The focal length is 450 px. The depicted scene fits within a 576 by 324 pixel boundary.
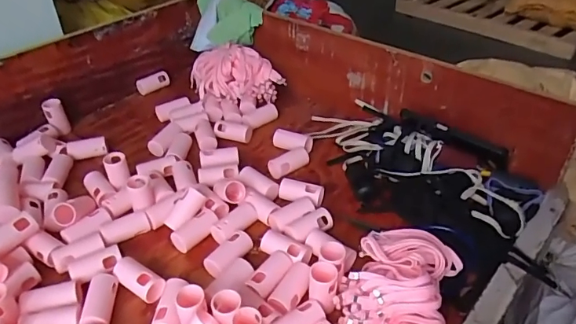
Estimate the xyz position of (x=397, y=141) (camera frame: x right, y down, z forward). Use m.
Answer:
(0.176, -0.032, 0.725)

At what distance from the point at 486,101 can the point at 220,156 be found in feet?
1.354

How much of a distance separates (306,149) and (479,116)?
27.0 centimetres

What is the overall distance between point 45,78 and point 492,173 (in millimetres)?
775

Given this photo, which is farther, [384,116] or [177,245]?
[384,116]

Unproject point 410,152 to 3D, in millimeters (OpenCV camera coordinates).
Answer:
(193, -14, 713)

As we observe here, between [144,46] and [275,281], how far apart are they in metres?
0.640

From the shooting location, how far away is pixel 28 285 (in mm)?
545

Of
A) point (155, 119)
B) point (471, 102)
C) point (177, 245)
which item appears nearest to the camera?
point (177, 245)

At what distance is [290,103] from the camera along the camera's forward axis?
914 mm

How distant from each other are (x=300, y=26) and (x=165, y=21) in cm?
31.9

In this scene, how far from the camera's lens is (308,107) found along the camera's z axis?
2.989 ft

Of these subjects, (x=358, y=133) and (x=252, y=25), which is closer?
(x=358, y=133)

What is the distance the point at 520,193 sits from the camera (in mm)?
639

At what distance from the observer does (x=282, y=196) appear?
671mm

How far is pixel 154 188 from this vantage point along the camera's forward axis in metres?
0.660

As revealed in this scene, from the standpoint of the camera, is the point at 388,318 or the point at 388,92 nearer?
the point at 388,318

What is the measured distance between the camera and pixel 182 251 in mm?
599

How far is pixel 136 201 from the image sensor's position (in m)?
0.638

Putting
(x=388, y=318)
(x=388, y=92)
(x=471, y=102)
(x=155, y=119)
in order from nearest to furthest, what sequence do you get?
(x=388, y=318), (x=471, y=102), (x=388, y=92), (x=155, y=119)

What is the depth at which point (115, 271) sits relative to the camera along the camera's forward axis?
55.3 centimetres

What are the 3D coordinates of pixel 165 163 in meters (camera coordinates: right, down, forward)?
(-0.195, 0.003, 0.719)

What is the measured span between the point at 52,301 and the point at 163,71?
569 millimetres
